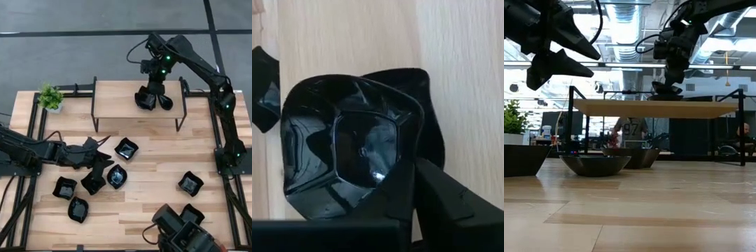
Prompt: What depth does the camera see the plate seen at [342, 150] at?
A. 8.0 inches
B. 13.3 inches
C. 4.8 inches
D. 2.9 inches
Response: C. 4.8 inches

Prompt: What depth does the camera see the spot at [447, 164] at?
A. 13.7 inches
B. 1.4 inches
C. 6.4 inches
D. 3.0 inches
Response: C. 6.4 inches

Prompt: What depth does the camera see the spot at [292, 42] at?
A. 15.7 inches
B. 7.7 inches
C. 11.0 inches
D. 22.4 inches
Response: B. 7.7 inches

Prompt: What depth does the camera see the spot at [484, 34] at?
A. 6.3 inches
B. 3.0 inches
C. 13.2 inches
D. 1.5 inches
Response: A. 6.3 inches

Prompt: What depth does the camera see the spot at [296, 118] at?
A. 15.1 inches
B. 8.7 inches
C. 26.1 inches
D. 5.0 inches
Response: D. 5.0 inches

Prompt: What depth does the camera see the spot at [300, 44] at?
A. 7.6 inches
B. 13.2 inches
C. 4.4 inches
Response: A. 7.6 inches

